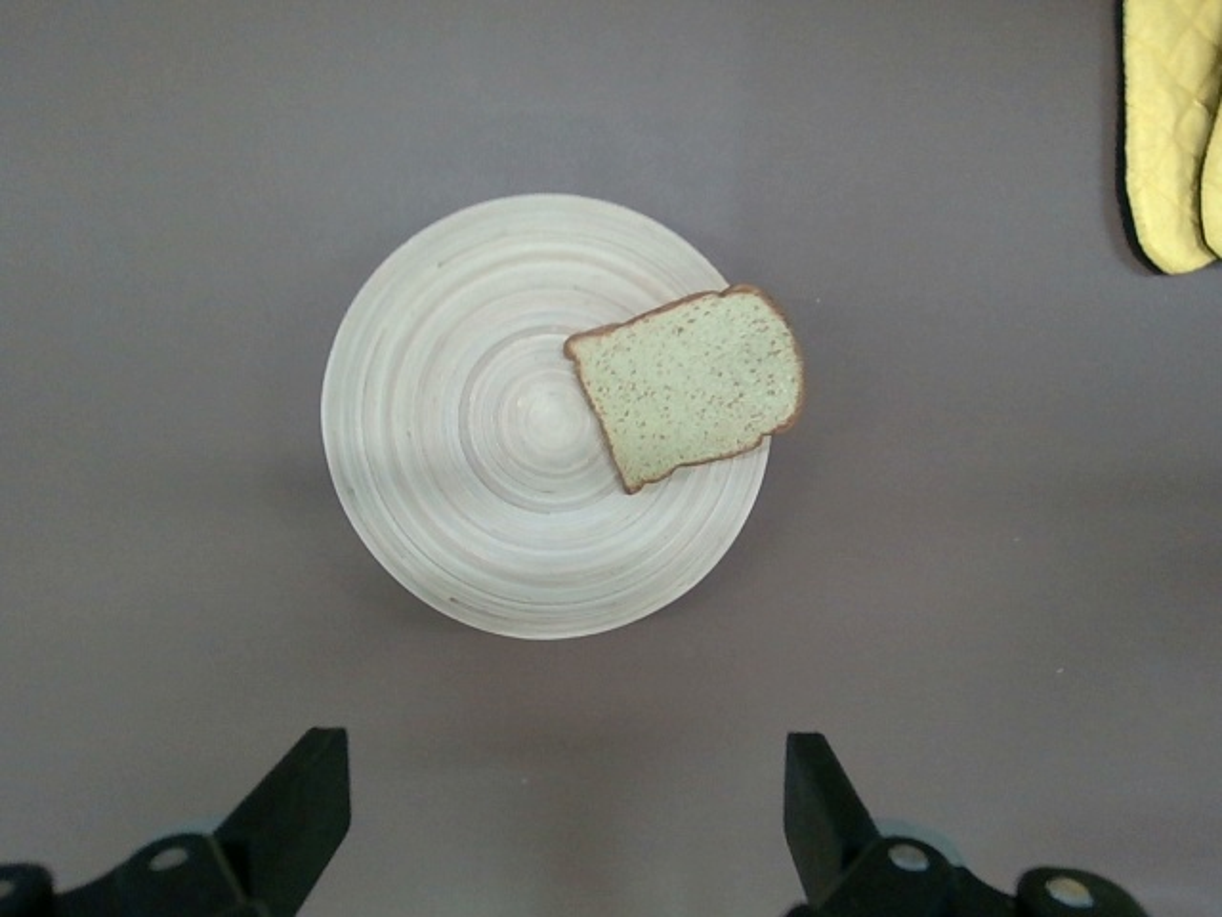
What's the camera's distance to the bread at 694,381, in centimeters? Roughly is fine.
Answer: approx. 49 cm
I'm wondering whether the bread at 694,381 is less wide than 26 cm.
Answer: yes
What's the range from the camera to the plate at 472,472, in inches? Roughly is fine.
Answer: approx. 21 in
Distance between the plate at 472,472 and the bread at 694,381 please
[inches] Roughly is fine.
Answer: approx. 7 in
